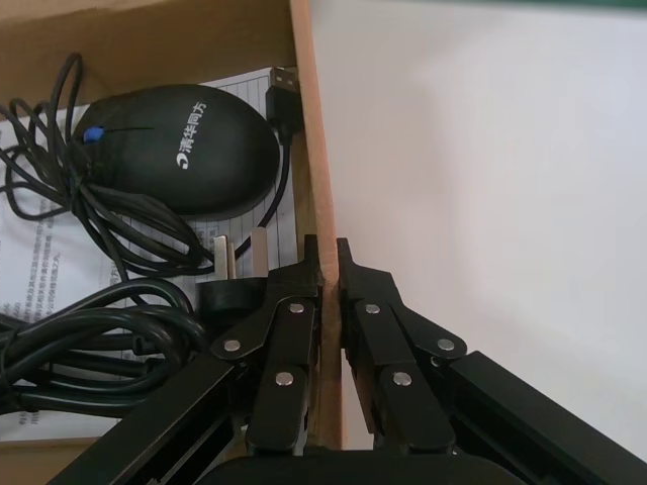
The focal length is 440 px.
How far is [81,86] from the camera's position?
0.725 ft

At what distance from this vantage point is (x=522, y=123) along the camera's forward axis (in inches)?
8.83

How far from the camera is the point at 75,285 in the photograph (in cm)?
20.6

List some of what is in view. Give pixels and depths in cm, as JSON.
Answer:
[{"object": "mouse", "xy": [174, 150], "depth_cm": 17.8}]

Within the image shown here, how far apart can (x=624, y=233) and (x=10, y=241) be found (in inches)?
11.60

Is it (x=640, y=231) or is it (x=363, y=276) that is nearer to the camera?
(x=363, y=276)

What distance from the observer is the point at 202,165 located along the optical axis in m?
0.177

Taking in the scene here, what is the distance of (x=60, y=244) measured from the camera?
213 mm

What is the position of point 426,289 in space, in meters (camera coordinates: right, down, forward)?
(0.050, 0.023, 0.216)

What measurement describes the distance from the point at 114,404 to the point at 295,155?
0.132 m

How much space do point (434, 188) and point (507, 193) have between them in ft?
0.114

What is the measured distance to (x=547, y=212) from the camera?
211mm

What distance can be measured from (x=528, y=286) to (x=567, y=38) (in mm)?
129

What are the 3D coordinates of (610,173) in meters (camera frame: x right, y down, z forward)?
(0.132, -0.032, 0.209)

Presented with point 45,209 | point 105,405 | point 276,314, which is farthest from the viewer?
point 45,209

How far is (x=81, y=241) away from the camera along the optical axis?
0.212 meters

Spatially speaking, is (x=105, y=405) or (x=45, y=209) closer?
(x=105, y=405)

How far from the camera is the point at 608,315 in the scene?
195 millimetres
